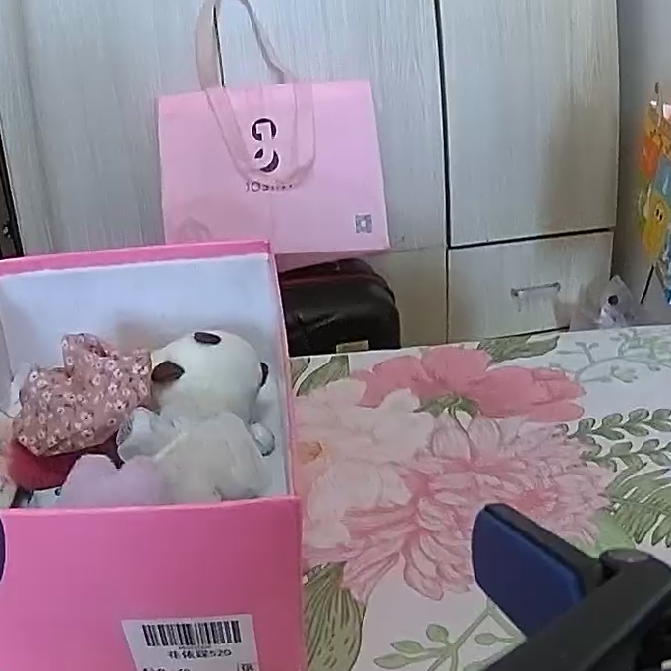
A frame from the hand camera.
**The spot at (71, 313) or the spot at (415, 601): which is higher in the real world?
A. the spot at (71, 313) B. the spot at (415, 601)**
A

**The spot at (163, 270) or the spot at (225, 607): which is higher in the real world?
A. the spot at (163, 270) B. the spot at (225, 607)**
A

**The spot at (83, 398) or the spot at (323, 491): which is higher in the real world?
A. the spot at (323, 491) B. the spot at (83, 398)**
B

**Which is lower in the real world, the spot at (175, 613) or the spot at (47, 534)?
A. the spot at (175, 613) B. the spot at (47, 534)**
A

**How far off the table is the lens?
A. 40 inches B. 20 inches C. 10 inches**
C

